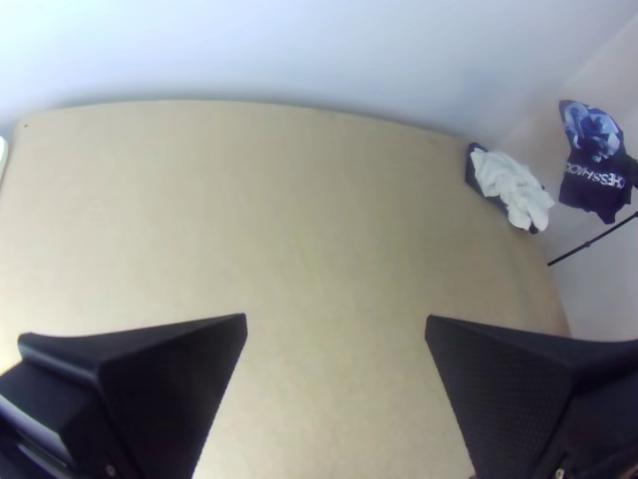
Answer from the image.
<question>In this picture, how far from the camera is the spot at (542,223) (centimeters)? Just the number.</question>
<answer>64</answer>
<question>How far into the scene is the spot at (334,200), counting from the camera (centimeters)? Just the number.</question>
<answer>47</answer>
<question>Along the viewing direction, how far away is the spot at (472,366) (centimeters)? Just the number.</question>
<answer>7</answer>
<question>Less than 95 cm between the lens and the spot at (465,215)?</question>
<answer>yes</answer>
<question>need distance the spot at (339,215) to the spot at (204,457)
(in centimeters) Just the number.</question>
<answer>38</answer>
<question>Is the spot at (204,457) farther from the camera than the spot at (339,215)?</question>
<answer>no</answer>
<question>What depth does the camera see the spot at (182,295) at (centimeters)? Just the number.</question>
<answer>32</answer>
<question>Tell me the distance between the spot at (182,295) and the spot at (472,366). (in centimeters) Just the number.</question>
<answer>32</answer>
